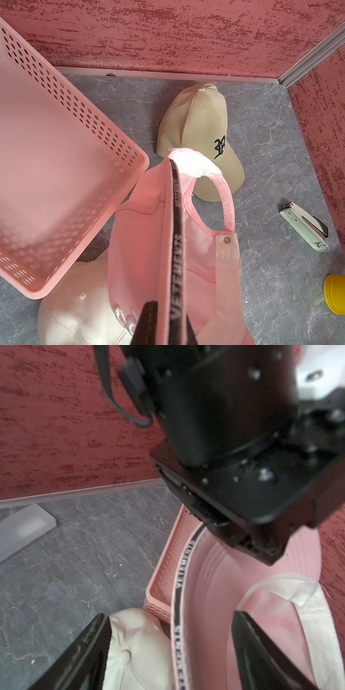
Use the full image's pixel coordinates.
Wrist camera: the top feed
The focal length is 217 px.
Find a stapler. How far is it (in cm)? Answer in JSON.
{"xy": [304, 226], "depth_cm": 56.6}
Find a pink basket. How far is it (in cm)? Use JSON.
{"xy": [71, 97], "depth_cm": 37.4}
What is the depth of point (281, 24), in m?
0.522
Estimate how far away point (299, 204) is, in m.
0.609
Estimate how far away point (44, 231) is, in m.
0.360
